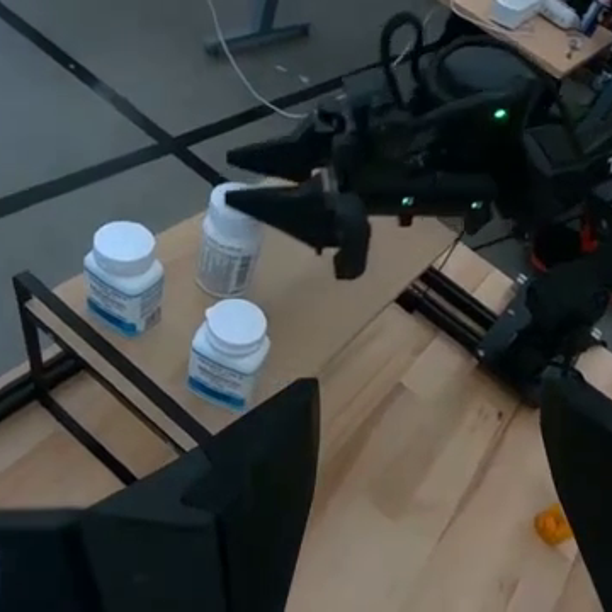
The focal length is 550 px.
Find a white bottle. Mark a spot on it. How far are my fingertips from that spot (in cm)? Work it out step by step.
Where the fingertips would meet: at (437, 407), depth ~ 11.0 cm
White bottle: at (228, 252), depth ~ 44.0 cm
Forward = object depth - fingertip depth = 44.0 - 11.0 = 33.0 cm
Right of the fingertips ~ -13.6 cm
Down from the fingertips ~ -6.6 cm
Total distance = sqrt(forward**2 + right**2 + down**2) = sqrt(33.0**2 + (-13.6)**2 + (-6.6)**2) = 36.3 cm
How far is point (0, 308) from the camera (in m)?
1.476
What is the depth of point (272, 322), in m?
0.484
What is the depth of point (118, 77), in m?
2.308
